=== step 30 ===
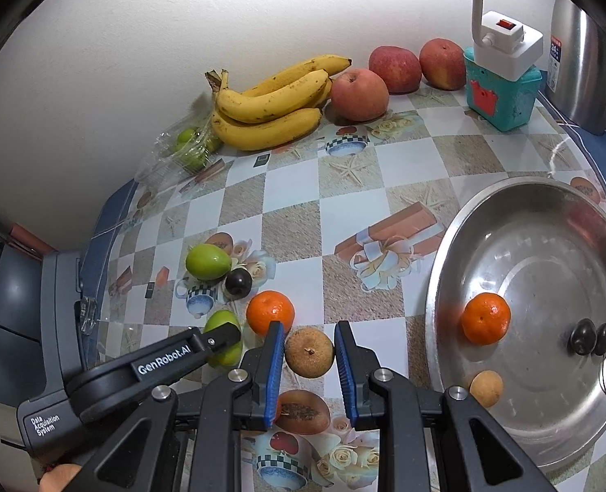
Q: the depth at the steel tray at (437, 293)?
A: Looks like 14.5 cm.
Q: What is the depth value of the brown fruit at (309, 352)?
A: Roughly 10.4 cm from the viewpoint.
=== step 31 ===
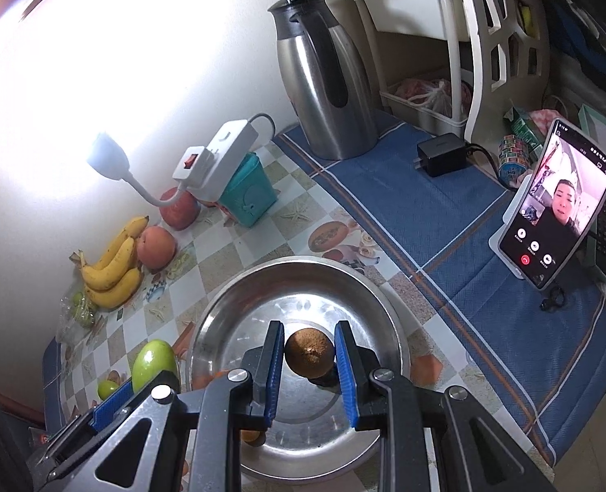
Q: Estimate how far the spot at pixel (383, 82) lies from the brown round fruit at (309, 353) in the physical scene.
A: Approximately 57.8 cm.
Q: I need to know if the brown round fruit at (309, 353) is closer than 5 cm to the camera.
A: no
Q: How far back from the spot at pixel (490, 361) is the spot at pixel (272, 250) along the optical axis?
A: The spot at pixel (272, 250) is 15.8 cm farther back.
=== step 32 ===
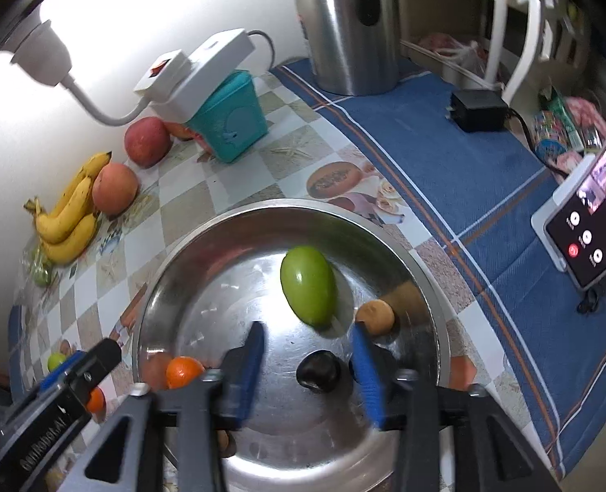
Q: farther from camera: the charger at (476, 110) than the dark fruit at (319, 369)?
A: yes
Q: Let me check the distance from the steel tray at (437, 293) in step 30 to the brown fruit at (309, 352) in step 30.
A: The distance is about 9.6 cm.
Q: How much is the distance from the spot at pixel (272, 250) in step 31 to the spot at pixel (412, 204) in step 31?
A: roughly 19.2 cm
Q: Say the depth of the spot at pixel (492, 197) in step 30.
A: 15.2 cm or so.
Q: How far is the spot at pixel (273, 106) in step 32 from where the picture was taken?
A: I'd estimate 30.0 cm.
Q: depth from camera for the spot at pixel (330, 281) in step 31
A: About 25.7 cm from the camera.
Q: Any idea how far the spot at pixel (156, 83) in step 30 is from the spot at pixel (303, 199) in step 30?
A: Straight line: 39.8 cm.
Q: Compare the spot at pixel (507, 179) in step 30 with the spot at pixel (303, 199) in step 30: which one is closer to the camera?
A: Going with the spot at pixel (507, 179) in step 30.
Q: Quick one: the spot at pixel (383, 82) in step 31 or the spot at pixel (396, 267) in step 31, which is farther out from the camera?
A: The spot at pixel (383, 82) in step 31 lies farther out.
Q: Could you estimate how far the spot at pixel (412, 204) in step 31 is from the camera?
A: I'd say 29.6 cm.
